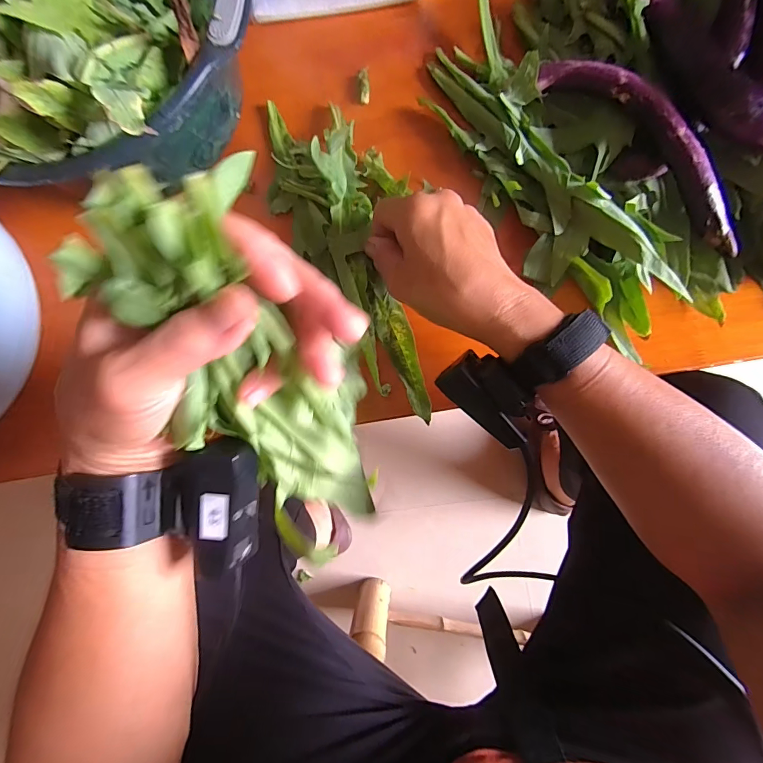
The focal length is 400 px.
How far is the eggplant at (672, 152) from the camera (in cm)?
30.2
